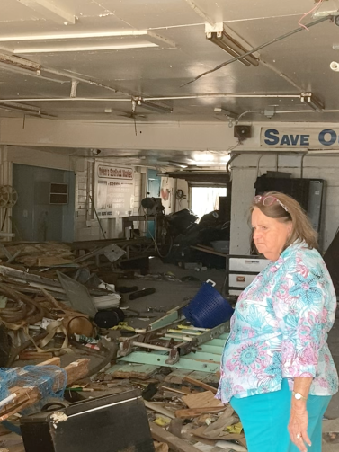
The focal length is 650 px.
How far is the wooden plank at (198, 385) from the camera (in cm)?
551.2
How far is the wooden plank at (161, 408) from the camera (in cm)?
483.2
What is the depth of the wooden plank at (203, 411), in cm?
475.0
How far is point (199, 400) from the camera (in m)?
4.96
